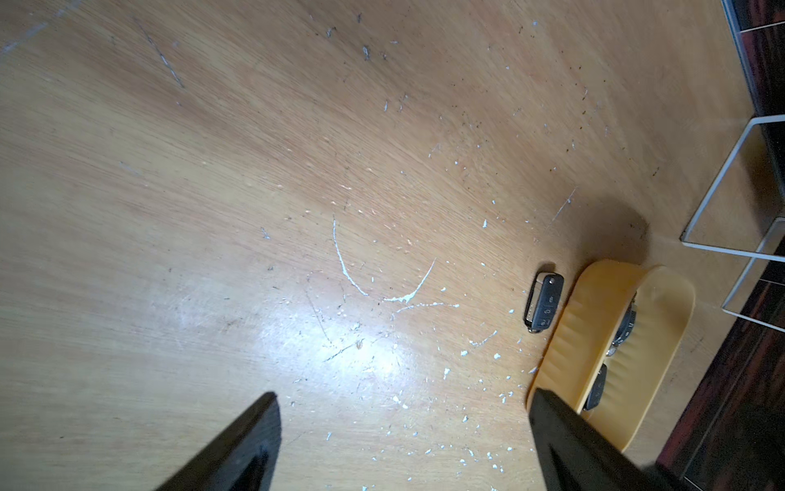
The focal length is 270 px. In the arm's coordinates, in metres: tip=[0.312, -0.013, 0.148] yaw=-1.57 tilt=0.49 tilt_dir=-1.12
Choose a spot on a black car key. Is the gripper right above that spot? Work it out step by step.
Black car key: pixel (549, 282)
Spot straight below the gripper: (325, 273)
Gap right in the image ≈ 0.234 m
Gap up in the image ≈ -0.039 m
Image right, in the arm's axes = (cos(yaw), sin(yaw)) = (cos(-1.57), sin(-1.57)) = (0.001, -1.000)
Image up, in the arm's axes = (-sin(yaw), cos(yaw)) = (1.000, 0.001)
Move = gap right × image right + gap up × image up = 0.234 × (0.001, -1.000) + (-0.039) × (1.000, 0.001) = (-0.039, -0.234) m
Goal = tip + move = (0.312, -0.013) + (-0.039, -0.234) = (0.273, -0.247) m
Distance to move = √((-0.039)² + (-0.234)²) = 0.237 m
Lined up (within 0.02 m)? 0.237 ≥ 0.02, so no
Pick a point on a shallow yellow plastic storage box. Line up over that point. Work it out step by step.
Shallow yellow plastic storage box: pixel (609, 283)
Spot straight below the gripper: (325, 273)
Gap right in the image ≈ 0.306 m
Gap up in the image ≈ -0.045 m
Image right, in the arm's axes = (cos(yaw), sin(yaw)) = (cos(-1.57), sin(-1.57)) = (0.001, -1.000)
Image up, in the arm's axes = (-sin(yaw), cos(yaw)) = (1.000, 0.001)
Move = gap right × image right + gap up × image up = 0.306 × (0.001, -1.000) + (-0.045) × (1.000, 0.001) = (-0.045, -0.306) m
Goal = tip + move = (0.312, -0.013) + (-0.045, -0.306) = (0.267, -0.319) m
Distance to move = √((-0.045)² + (-0.306)²) = 0.309 m
Lined up before the move (within 0.02 m)? 0.309 ≥ 0.02, so no
